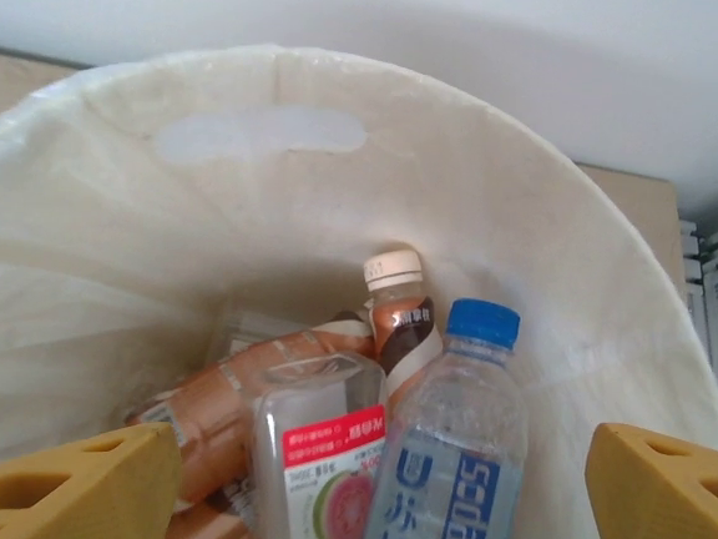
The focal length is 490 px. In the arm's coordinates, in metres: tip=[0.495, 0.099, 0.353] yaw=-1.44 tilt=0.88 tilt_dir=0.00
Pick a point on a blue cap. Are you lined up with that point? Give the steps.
Blue cap: pixel (475, 318)
Where the gripper would land if lowered vertically: (339, 465)
Offset right in the image ≈ 0.057 m
Offset up in the image ≈ 0.061 m
Image right, in the arm's axes = (cos(yaw), sin(yaw)) = (cos(-1.44), sin(-1.44)) = (0.130, -0.991)
Image up, in the arm's axes = (-sin(yaw), cos(yaw)) = (0.991, 0.130)
Move = offset right × image right + offset up × image up = 0.057 × (0.130, -0.991) + 0.061 × (0.991, 0.130) = (0.068, -0.049) m
Goal = tip + move = (0.495, 0.099) + (0.068, -0.049) = (0.563, 0.050) m
Distance to move = √(0.068² + (-0.049)²) = 0.084 m
Lined up (within 0.02 m)? 0.084 ≥ 0.02, so no
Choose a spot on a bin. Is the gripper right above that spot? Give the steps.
Bin: pixel (160, 185)
Where the gripper would land if lowered vertically: (339, 465)
Offset right in the image ≈ -0.083 m
Offset up in the image ≈ 0.111 m
Image right, in the arm's axes = (cos(yaw), sin(yaw)) = (cos(-1.44), sin(-1.44)) = (0.130, -0.991)
Image up, in the arm's axes = (-sin(yaw), cos(yaw)) = (0.991, 0.130)
Move = offset right × image right + offset up × image up = -0.083 × (0.130, -0.991) + 0.111 × (0.991, 0.130) = (0.099, 0.097) m
Goal = tip + move = (0.495, 0.099) + (0.099, 0.097) = (0.594, 0.196) m
Distance to move = √(0.099² + 0.097²) = 0.139 m
Lined up (within 0.02 m)? 0.139 ≥ 0.02, so no
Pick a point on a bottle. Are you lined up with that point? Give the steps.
Bottle: pixel (448, 483)
Where the gripper would land if lowered vertically: (339, 465)
Offset right in the image ≈ 0.040 m
Offset up in the image ≈ -0.007 m
Image right, in the arm's axes = (cos(yaw), sin(yaw)) = (cos(-1.44), sin(-1.44)) = (0.130, -0.991)
Image up, in the arm's axes = (-sin(yaw), cos(yaw)) = (0.991, 0.130)
Move = offset right × image right + offset up × image up = 0.040 × (0.130, -0.991) + (-0.007) × (0.991, 0.130) = (-0.002, -0.041) m
Goal = tip + move = (0.495, 0.099) + (-0.002, -0.041) = (0.493, 0.058) m
Distance to move = √((-0.002)² + (-0.041)²) = 0.041 m
Lined up (within 0.02 m)? 0.041 ≥ 0.02, so no
